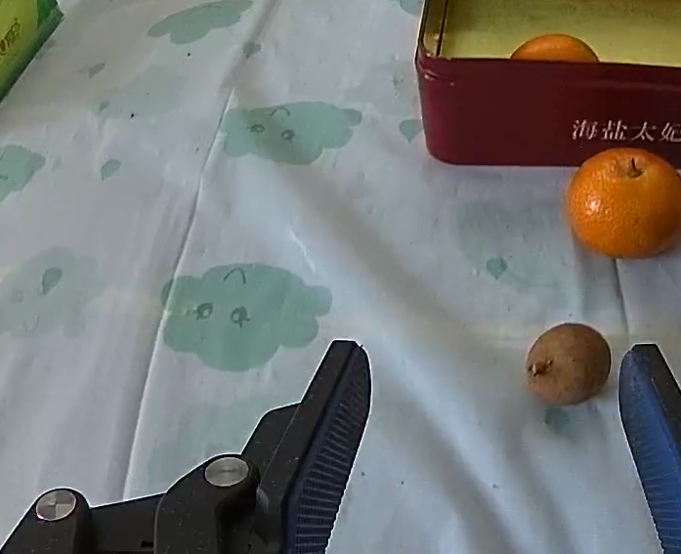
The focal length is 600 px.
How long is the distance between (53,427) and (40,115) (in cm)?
20.2

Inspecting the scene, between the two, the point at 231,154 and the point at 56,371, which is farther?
the point at 231,154

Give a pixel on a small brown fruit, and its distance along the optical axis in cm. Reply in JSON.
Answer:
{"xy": [569, 364], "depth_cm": 15.9}

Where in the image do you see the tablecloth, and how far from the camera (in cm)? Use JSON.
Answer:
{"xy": [98, 319], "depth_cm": 23.1}

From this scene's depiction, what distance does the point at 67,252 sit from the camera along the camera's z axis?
0.256 meters

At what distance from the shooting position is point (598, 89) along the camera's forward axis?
0.190 meters

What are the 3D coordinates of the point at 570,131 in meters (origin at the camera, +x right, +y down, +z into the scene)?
(0.085, -0.054, 0.208)

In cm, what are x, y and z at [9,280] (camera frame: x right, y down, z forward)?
(-15.9, 0.7, 25.5)

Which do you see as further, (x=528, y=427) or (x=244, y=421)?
(x=244, y=421)

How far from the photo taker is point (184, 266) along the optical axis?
23.6cm

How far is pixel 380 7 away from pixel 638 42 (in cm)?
14.5

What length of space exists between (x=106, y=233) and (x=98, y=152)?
0.058m

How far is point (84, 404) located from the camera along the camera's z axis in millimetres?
211

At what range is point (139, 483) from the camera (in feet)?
0.622

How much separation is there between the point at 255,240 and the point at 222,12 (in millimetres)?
187

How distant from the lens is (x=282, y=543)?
0.247 feet

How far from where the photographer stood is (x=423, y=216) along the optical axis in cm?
22.6

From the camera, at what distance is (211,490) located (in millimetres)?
81

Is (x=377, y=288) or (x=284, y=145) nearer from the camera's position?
(x=377, y=288)
